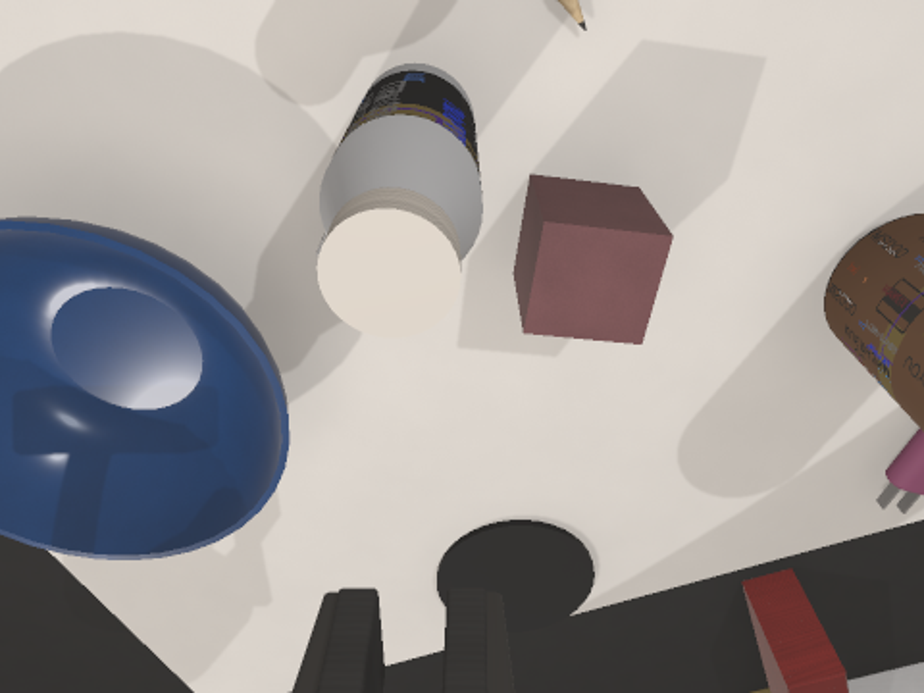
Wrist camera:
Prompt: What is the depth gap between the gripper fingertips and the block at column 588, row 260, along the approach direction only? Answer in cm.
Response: 13.6

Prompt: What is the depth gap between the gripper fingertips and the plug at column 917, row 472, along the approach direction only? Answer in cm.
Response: 18.1

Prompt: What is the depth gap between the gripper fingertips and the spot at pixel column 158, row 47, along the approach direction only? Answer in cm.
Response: 18.0

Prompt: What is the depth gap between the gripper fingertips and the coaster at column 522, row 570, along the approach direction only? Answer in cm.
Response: 19.0

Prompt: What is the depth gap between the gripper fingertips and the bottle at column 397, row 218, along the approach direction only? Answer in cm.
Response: 5.3

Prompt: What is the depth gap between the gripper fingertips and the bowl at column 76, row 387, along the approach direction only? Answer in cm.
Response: 17.9

